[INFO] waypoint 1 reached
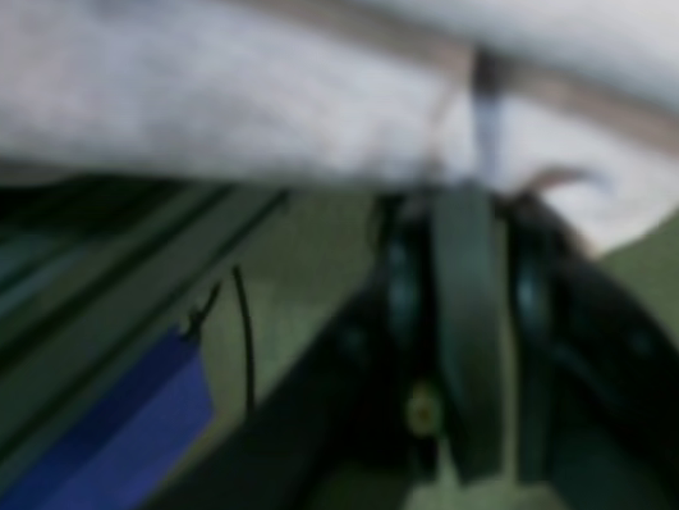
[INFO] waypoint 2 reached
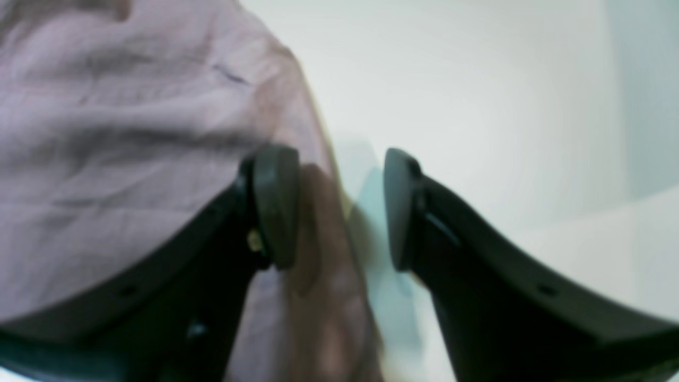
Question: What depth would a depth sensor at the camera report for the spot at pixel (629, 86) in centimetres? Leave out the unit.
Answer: 11.6

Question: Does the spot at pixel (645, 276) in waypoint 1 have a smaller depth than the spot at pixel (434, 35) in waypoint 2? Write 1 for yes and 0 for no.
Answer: 0

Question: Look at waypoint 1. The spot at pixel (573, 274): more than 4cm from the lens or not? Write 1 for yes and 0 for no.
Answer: 1

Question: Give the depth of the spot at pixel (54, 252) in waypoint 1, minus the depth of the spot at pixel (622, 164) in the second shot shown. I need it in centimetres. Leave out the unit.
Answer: 19.6

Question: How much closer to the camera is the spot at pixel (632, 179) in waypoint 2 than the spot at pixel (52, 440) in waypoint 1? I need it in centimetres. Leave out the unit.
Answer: 17.6

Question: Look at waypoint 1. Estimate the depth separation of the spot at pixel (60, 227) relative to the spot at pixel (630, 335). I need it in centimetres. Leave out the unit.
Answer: 24.3

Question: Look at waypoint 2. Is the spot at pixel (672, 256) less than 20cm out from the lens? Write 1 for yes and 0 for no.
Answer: 1

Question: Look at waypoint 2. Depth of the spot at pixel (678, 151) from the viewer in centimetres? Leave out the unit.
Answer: 11.0

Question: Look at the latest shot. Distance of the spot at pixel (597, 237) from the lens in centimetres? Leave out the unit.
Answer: 10.5

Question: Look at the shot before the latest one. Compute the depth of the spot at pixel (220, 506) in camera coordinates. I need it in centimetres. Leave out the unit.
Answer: 6.4

